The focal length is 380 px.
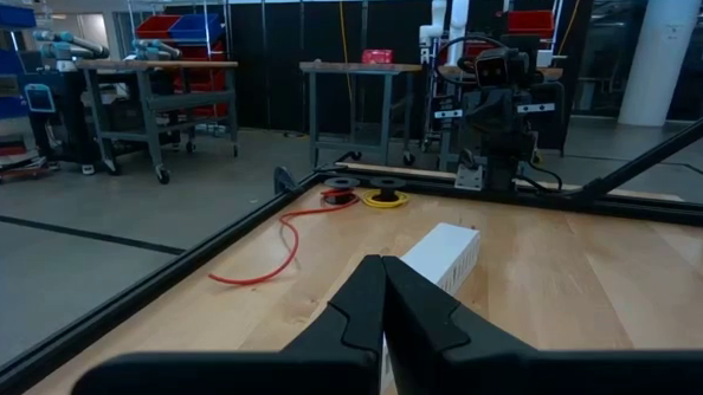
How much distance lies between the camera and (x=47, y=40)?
3.129 m

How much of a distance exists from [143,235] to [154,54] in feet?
7.129

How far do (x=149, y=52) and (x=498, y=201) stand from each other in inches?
150.26

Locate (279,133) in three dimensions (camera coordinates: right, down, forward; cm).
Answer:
(-93.5, -83.8, 502.0)

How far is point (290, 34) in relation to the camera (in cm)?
434.4

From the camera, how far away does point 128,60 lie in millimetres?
3017

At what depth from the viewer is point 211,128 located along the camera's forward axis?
463.0cm

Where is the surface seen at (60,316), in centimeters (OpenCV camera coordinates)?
(-118.2, 48.4, 152.7)

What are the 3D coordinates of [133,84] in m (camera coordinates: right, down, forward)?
(-1.929, -0.997, 3.380)

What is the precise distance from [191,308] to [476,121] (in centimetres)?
45.0

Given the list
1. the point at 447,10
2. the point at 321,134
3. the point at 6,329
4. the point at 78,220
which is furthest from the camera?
the point at 321,134

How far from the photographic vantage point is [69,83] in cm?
312.2

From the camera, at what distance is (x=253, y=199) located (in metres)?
2.808

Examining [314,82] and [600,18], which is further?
[600,18]

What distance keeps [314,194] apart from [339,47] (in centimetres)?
380.3

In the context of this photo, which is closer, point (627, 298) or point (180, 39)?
point (627, 298)

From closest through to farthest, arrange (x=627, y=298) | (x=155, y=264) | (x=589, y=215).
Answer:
1. (x=627, y=298)
2. (x=589, y=215)
3. (x=155, y=264)

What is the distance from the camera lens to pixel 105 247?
2096mm

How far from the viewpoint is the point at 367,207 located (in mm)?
688

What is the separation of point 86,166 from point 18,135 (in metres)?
0.715

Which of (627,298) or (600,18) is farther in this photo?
(600,18)

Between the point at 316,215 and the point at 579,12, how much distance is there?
14.397ft

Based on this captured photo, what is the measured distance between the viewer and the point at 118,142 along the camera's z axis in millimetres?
3484
